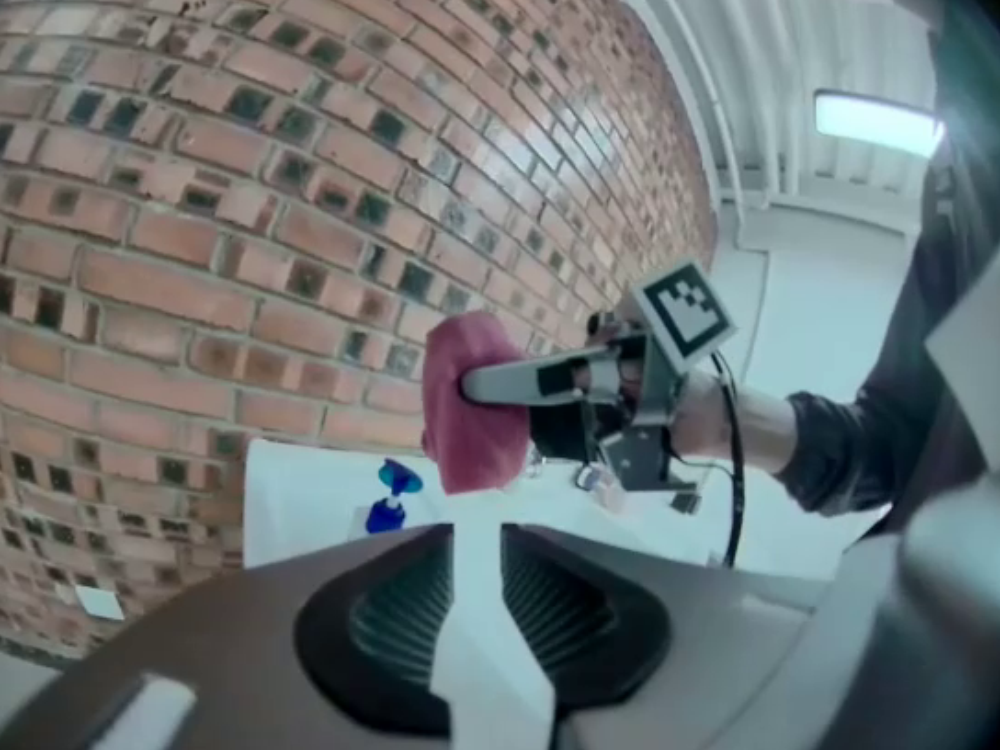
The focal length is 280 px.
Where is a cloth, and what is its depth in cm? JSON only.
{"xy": [473, 407], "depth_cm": 19.3}
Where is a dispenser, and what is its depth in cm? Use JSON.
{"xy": [390, 502], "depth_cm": 20.6}
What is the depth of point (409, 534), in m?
0.094
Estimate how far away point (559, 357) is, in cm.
16.8
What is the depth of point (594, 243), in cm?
60.2
